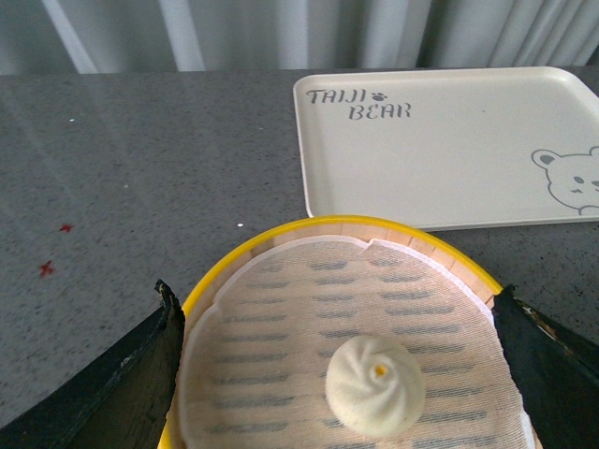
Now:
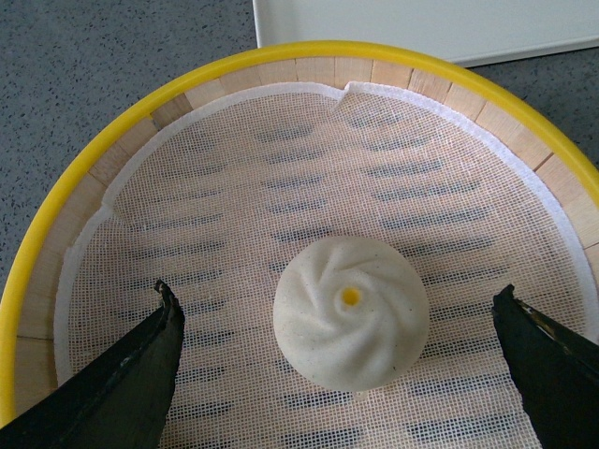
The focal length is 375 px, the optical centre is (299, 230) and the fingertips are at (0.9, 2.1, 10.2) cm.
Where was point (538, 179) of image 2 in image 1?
[488, 308]
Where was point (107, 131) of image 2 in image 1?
[226, 257]
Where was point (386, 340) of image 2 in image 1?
[400, 400]
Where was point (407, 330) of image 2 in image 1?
[412, 395]
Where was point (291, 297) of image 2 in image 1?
[341, 370]
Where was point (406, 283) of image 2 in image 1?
[411, 367]
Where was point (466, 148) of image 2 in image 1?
[444, 285]
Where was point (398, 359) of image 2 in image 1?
[407, 414]
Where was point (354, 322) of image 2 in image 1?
[382, 386]
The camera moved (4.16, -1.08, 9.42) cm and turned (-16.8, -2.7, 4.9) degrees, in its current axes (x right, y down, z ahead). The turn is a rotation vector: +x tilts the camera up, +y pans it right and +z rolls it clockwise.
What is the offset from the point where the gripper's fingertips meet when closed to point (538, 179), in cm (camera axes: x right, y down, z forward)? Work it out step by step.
Same point in image 1: (488, 308)
Lens distortion: small
Without the rotation = (488, 308) rotated by (16.8, 2.7, -4.9) degrees = (510, 180)
Disparity in x = 510 - 538 = -28 px
Pixels from centre = 510 - 299 = 211 px
Depth = (focal length * move right - pixels from centre * move ahead) / disparity = (375 * 4.16 - 211 * 9.42) / (-28) = (1560 - 1987.62) / (-28) = -427.62 / (-28) = 15.3 cm
Right of the camera ≈ 9.9 cm
Down from the camera ≈ -2.1 cm
Offset = (right, down, depth) - fingertips = (9.9, -2.1, 15.3) - (0.9, 2.1, 10.2) = (9.0, -4.2, 5.1) cm
Between the fingers? no
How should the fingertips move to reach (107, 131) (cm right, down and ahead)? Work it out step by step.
Same point in image 1: (226, 257)
Lens distortion: small
Without the rotation = (226, 257) rotated by (16.8, 2.7, -4.9) degrees = (241, 152)
Disparity in x = 241 - 107 = 134 px
Pixels from centre = 241 - 299 = -58 px
Depth = (focal length * move right - pixels from centre * move ahead) / disparity = (375 * 4.16 - (-58) * 9.42) / 134 = (1560 - (-546.36)) / 134 = 2106.36 / 134 = 15.7 cm
Right of the camera = (x - centre x) * depth / focal length = (107 - 299) * 15.7 / 375 = -8.0 cm
Down from the camera = (y - centre y) * depth / focal length = (131 - 230) * 15.7 / 375 = -4.1 cm
Offset = (right, down, depth) - fingertips = (-8.0, -4.1, 15.7) - (0.9, 2.1, 10.2) = (-8.9, -6.2, 5.5) cm
Between the fingers? no
